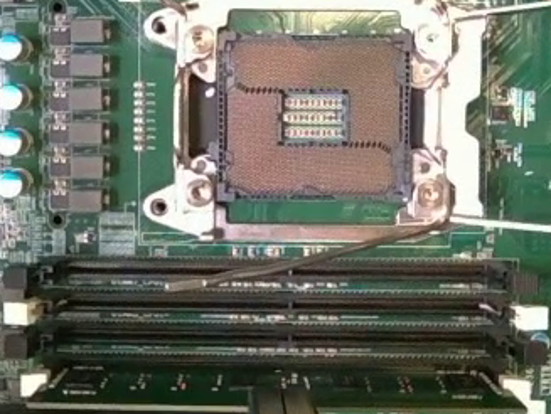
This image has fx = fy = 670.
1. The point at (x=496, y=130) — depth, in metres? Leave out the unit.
0.210
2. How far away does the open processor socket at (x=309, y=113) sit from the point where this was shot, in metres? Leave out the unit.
0.205
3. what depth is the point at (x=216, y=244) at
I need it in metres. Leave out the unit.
0.209
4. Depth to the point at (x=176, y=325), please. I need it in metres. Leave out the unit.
0.209
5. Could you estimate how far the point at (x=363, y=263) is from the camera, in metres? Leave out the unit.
0.210
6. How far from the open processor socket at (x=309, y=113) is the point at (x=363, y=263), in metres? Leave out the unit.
0.049
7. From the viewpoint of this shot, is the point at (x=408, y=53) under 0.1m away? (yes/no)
No
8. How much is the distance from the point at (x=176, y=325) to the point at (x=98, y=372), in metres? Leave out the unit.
0.027
